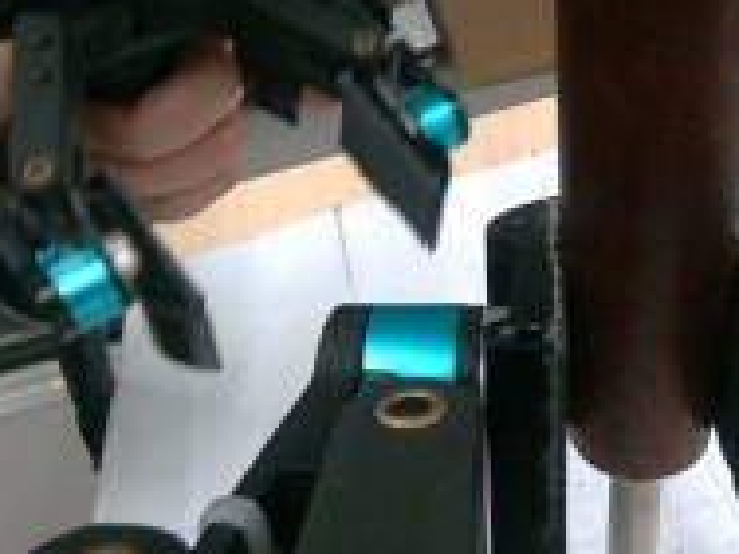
Estimate the camera's range to the point at column 37, row 343.
Options: 158.3 centimetres | 578.8 centimetres | 302.7 centimetres | 82.8 centimetres
=> 158.3 centimetres
What's the depth to the point at column 552, row 304?
Options: 5.6 centimetres | 15.6 centimetres | 7.9 centimetres | 11.1 centimetres
=> 7.9 centimetres
Which one is more distant from the lens: the point at column 68, row 257 or the point at column 454, row 25?
Options: the point at column 454, row 25 | the point at column 68, row 257
=> the point at column 454, row 25
Tell me which of the point at column 60, row 108 and the point at column 650, row 418 is more distant from the lens.
Options: the point at column 650, row 418 | the point at column 60, row 108
=> the point at column 60, row 108
how far away is the point at column 552, row 304 from the point at column 37, row 343
Options: 297.6 centimetres | 160.8 centimetres | 551.0 centimetres
=> 160.8 centimetres
Along the viewing direction, how far away is the point at column 662, row 229?
Options: 7.5 centimetres | 5.2 centimetres
=> 7.5 centimetres
